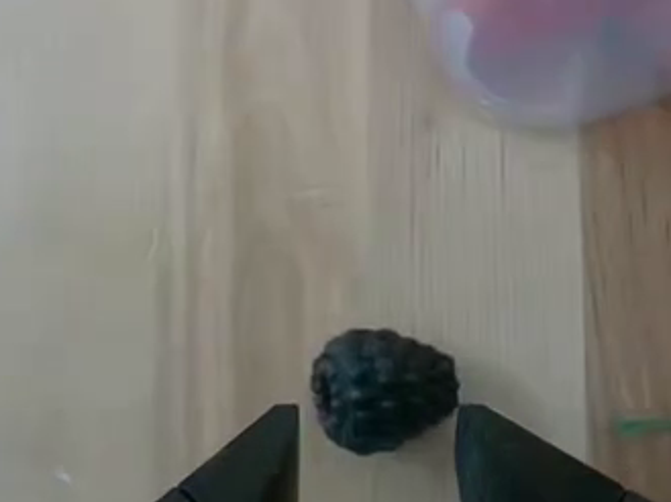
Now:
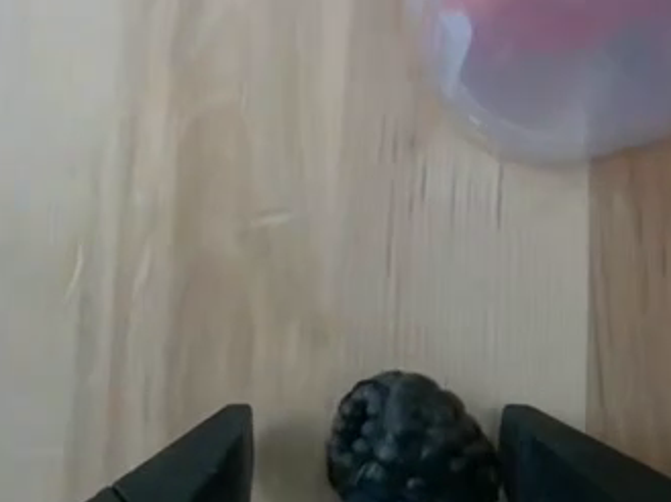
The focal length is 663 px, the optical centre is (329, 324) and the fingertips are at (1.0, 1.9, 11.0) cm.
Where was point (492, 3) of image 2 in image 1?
[487, 3]
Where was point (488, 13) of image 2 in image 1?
[485, 12]
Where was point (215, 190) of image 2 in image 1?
[264, 173]
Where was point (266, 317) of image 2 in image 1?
[312, 275]
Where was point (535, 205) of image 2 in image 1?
[533, 168]
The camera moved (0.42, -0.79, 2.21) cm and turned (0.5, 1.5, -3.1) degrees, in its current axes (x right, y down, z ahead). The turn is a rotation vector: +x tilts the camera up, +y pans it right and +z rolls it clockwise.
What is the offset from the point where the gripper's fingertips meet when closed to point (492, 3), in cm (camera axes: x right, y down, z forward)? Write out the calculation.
Match in image 1: (487, 3)
Lens distortion: small, but the parallax is too slight for a reliable depth
Depth ≈ 9.6 cm
Right of the camera = (x - centre x) × depth / focal length = (492 - 329) × 9.6 / 663 = 2.4 cm
Down from the camera = (y - centre y) × depth / focal length = (3 - 324) × 9.6 / 663 = -4.6 cm
From the fingertips = (right, down, depth) - fingertips = (2.4, -4.6, 9.6) - (1.0, 1.9, 11.0) = (1.4, -6.5, -1.4) cm
Would closing now pinch that exact spot? no
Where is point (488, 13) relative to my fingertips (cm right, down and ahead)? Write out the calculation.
Match in image 1: (485, 12)
Lens distortion: small, but the parallax is too slight for a reliable depth
Depth ≈ 9.7 cm
Right of the camera = (x - centre x) × depth / focal length = (488 - 329) × 9.7 / 663 = 2.3 cm
Down from the camera = (y - centre y) × depth / focal length = (13 - 324) × 9.7 / 663 = -4.6 cm
From the fingertips = (right, down, depth) - fingertips = (2.3, -4.6, 9.7) - (1.0, 1.9, 11.0) = (1.3, -6.5, -1.3) cm
Would closing now pinch that exact spot? no
